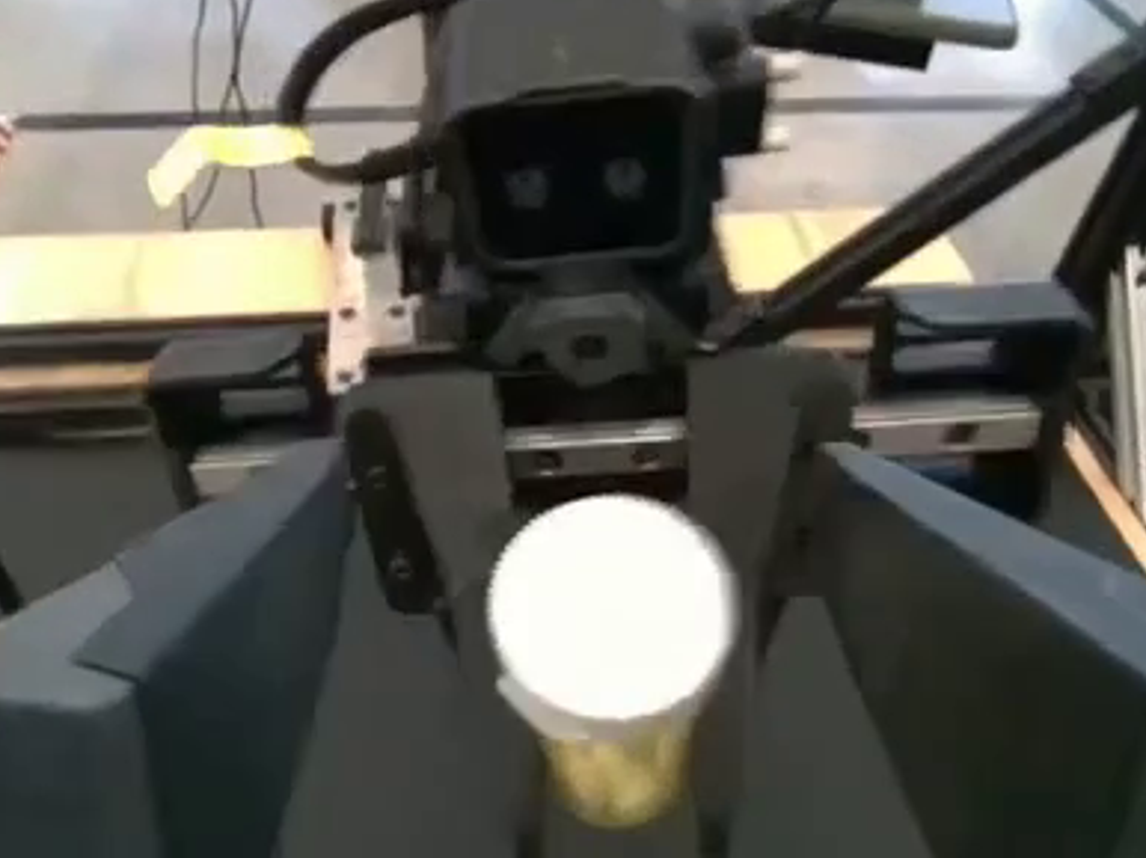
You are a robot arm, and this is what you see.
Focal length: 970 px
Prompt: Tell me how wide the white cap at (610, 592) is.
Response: About 2.7 cm.

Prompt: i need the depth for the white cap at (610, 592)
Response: About 10.6 cm.

